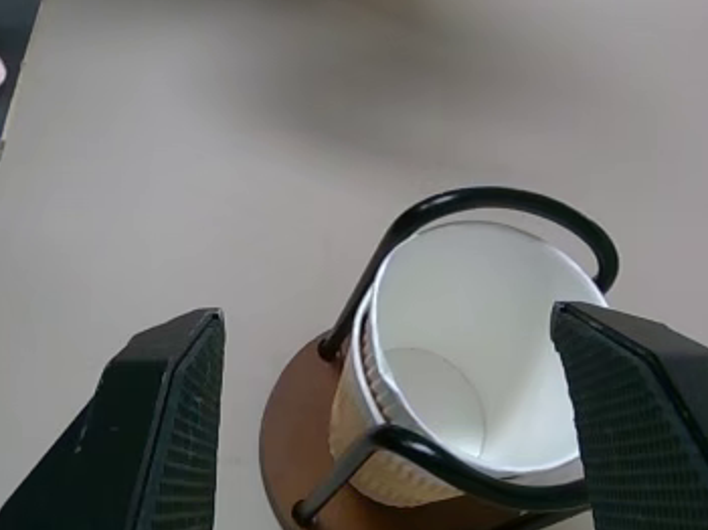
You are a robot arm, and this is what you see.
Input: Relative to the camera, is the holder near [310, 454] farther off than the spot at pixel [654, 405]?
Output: yes
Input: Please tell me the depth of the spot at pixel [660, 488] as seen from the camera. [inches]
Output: 3.0 inches
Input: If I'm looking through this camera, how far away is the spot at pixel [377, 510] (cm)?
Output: 28.2 centimetres
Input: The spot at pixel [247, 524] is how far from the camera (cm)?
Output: 28.0 centimetres
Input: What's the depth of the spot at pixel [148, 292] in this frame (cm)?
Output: 30.5 centimetres
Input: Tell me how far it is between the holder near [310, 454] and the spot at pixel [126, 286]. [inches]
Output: 3.7 inches
